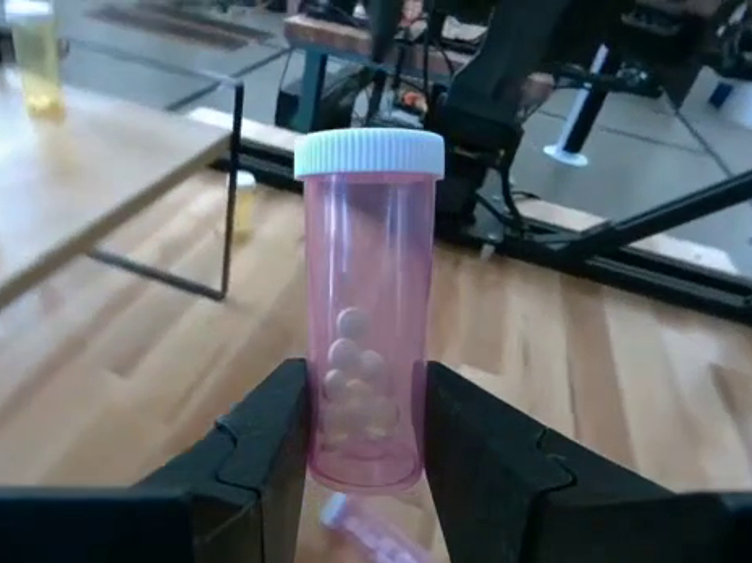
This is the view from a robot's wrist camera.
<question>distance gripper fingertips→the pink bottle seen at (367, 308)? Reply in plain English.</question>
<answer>Measured from the fingertips, the pink bottle seen at (367, 308) is 0.025 m away.</answer>
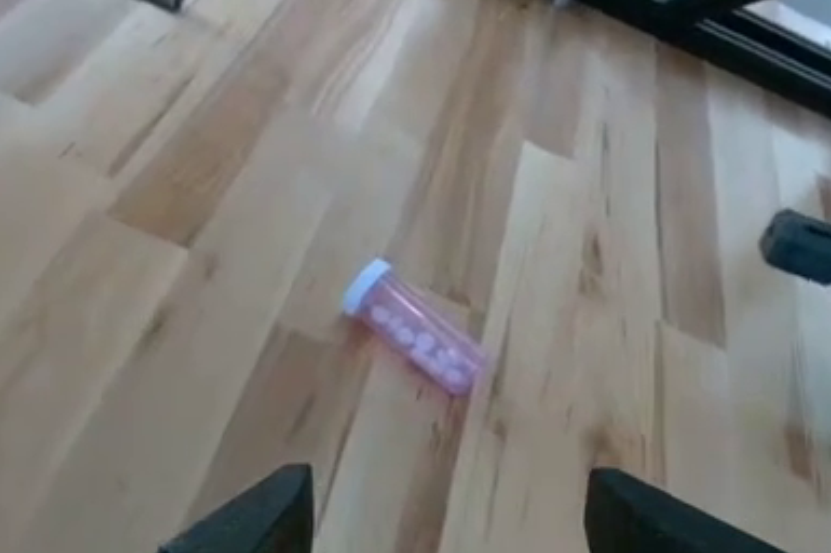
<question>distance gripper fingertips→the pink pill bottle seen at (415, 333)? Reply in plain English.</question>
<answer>Measured from the fingertips, the pink pill bottle seen at (415, 333) is 0.190 m away.</answer>
